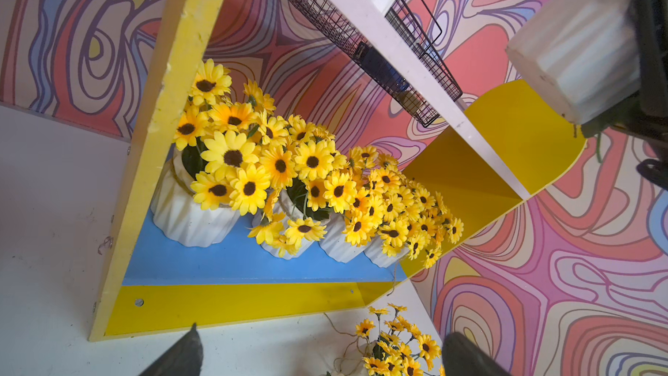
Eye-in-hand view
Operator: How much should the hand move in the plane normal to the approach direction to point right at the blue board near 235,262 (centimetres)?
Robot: Go 10.4 centimetres to the left and 10.4 centimetres down.
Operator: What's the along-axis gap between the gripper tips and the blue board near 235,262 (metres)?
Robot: Still 0.175 metres.
